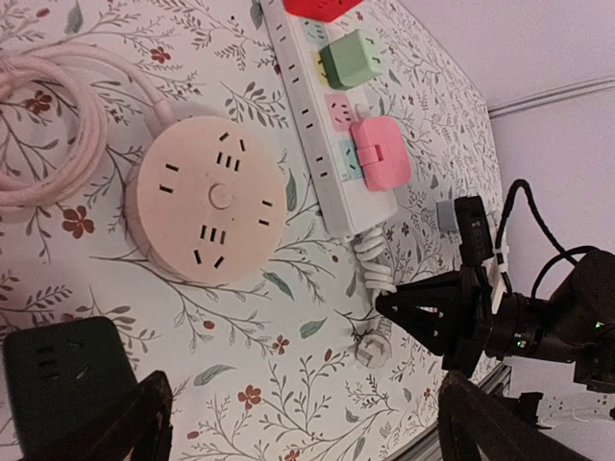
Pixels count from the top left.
Camera-to-point at (x=525, y=339) range? -> 22.6 centimeters
Need depth of the point at (x=358, y=424) from the camera. -> 28.6 centimeters
Which is closer to where the photo was taken from, the point at (x=476, y=280) or the point at (x=200, y=352)? -> The point at (x=200, y=352)
Report the depth value at the point at (x=460, y=296). -> 25.5 centimeters
Which of the point at (x=318, y=81) and the point at (x=87, y=369) is the camera farther from? -> The point at (x=318, y=81)
Please give distance of the point at (x=87, y=369) from the point at (x=460, y=296). -> 26.8 centimeters
The point at (x=525, y=339) is how far from the point at (x=476, y=280)? -> 7.0 centimeters
